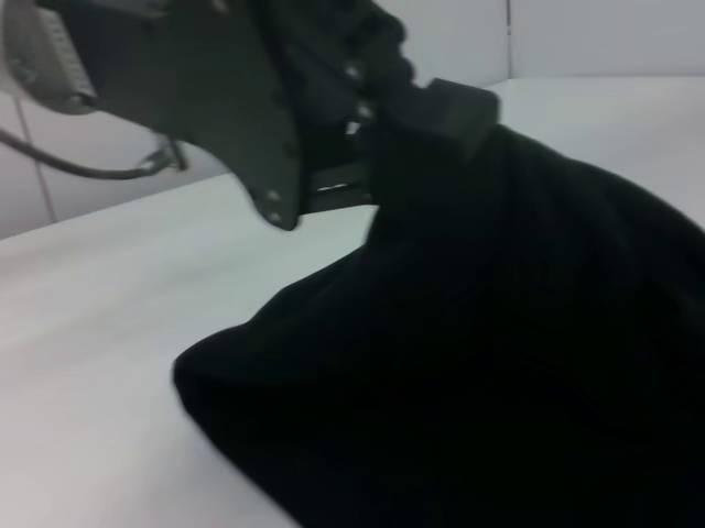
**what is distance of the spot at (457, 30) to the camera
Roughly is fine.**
1.08 m.

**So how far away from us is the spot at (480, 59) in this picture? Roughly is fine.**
1.13 m.

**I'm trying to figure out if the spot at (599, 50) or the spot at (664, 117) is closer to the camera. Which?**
The spot at (664, 117).

